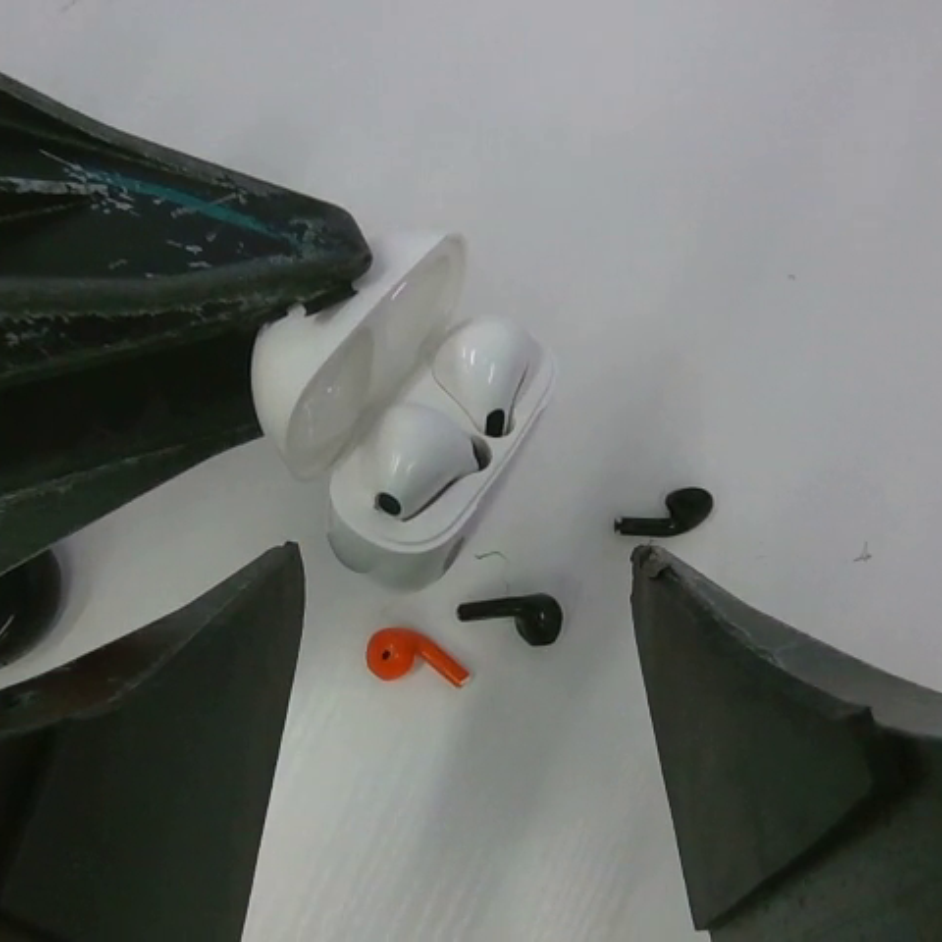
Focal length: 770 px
Query: Would a gripper moving from the white earbud at [483, 364] to the black earbud at [687, 505] need to go rightward in the frame?
Result: Yes
Query: If a sensor reports each object's distance from the lens in meters, which reading would be lower, the black earbud at [687, 505] or the white earbud at [483, 364]?
Result: The white earbud
Query: If a laser pointer held at the white earbud at [483, 364] put its dot on the black earbud at [687, 505], in which direction across the image was it shining, left or right?
Result: Right
